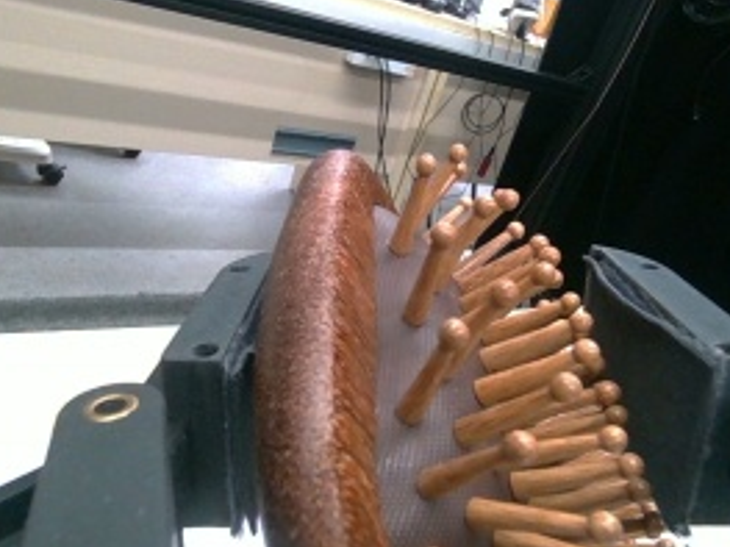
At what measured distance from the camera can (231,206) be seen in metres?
1.856

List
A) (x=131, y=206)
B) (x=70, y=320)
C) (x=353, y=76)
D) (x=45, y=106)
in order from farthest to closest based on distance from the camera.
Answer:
(x=131, y=206)
(x=353, y=76)
(x=70, y=320)
(x=45, y=106)

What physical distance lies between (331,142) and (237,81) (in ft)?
0.924

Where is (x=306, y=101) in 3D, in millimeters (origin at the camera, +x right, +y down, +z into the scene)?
(-133, -393, 1367)

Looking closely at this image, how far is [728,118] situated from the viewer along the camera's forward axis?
1244 millimetres

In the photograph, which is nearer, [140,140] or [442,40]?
[140,140]

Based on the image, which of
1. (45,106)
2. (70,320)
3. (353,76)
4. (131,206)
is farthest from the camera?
(131,206)

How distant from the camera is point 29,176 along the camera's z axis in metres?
1.655

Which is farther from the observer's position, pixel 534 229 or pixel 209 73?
pixel 534 229

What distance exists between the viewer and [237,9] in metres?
0.893

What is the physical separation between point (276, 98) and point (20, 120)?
1.662 feet

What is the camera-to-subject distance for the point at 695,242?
51.93 inches

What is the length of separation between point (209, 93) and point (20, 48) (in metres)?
0.350

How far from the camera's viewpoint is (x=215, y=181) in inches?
77.53

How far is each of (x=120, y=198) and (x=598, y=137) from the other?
126.4 centimetres

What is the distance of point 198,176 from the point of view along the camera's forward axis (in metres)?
1.972

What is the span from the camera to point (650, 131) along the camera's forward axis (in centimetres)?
134.2

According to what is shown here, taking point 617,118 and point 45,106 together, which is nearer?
point 45,106

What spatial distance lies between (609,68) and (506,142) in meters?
0.451

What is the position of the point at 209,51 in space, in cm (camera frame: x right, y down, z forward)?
(-31.5, -45.0, 121.3)

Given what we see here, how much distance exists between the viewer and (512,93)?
1579 millimetres

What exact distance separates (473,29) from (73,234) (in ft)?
3.601

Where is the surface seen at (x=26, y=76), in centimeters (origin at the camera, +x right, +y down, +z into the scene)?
(-62.6, -36.5, 110.8)
